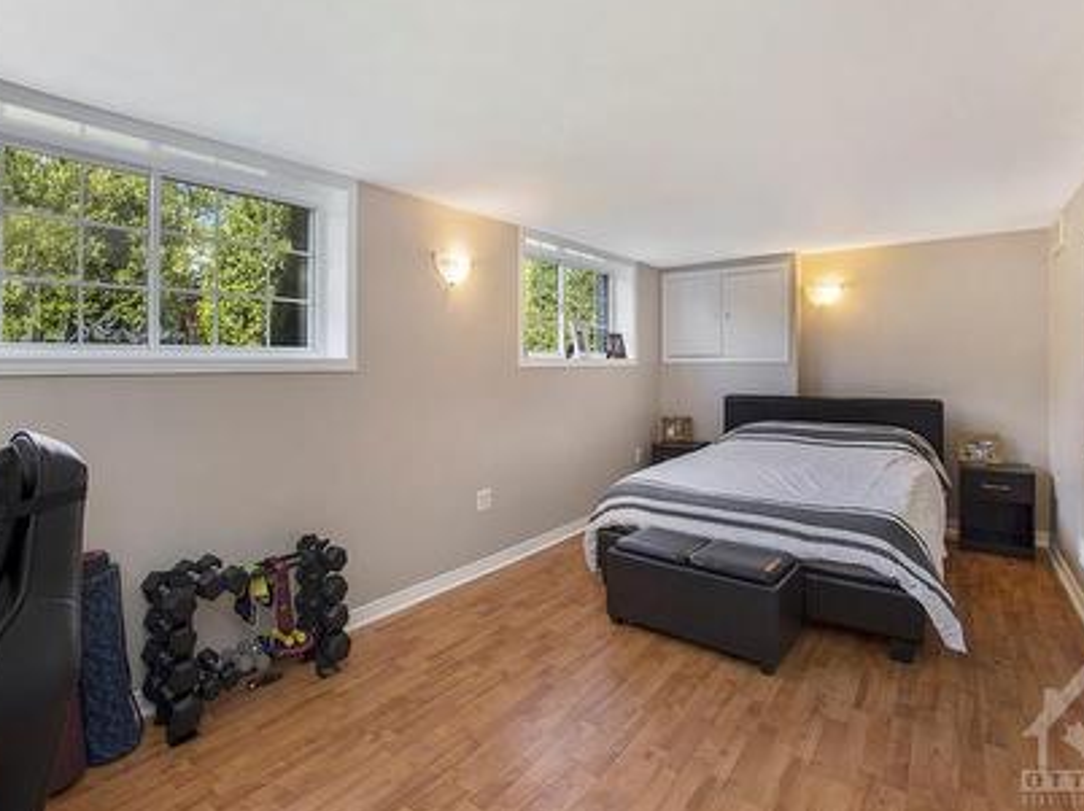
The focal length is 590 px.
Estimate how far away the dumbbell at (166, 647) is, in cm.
224.0
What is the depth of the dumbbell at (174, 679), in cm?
221.1
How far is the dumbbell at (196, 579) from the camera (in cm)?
235.7
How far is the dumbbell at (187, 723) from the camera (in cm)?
217.4
